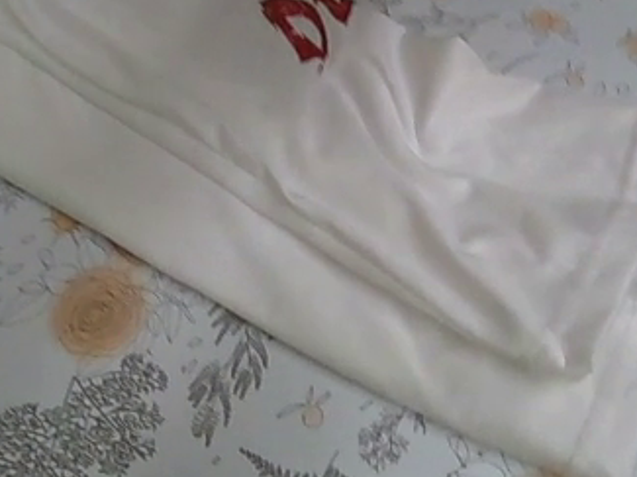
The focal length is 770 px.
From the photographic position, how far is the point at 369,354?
317 millimetres

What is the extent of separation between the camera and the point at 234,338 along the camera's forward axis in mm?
323

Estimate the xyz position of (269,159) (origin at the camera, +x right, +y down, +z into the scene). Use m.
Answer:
(-0.024, -0.038, 0.364)

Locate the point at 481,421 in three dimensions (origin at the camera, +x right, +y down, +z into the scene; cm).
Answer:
(6.1, 6.9, 30.1)

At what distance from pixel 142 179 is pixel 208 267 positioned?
0.060m

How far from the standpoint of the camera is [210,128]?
0.375 meters

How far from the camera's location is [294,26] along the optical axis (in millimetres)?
401

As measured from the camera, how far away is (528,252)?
0.333m

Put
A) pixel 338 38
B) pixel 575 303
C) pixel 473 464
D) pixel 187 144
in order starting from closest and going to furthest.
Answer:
pixel 473 464, pixel 575 303, pixel 187 144, pixel 338 38

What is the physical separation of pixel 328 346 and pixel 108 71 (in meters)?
0.192

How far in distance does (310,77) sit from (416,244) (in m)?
0.107

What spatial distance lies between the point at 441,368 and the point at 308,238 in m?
0.080

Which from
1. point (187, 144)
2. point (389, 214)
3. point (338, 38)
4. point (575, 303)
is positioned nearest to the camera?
point (575, 303)

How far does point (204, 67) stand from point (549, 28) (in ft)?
0.591

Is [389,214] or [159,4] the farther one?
[159,4]

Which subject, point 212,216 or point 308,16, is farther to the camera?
point 308,16

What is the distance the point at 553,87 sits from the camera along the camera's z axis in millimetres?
376

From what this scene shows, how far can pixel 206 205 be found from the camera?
0.354m

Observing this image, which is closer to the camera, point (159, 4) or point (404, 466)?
point (404, 466)

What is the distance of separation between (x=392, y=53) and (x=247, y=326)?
0.163 m

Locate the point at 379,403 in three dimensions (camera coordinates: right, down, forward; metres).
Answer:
(0.023, 0.064, 0.307)

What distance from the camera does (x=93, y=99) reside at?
0.388m

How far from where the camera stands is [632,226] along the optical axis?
1.105 feet
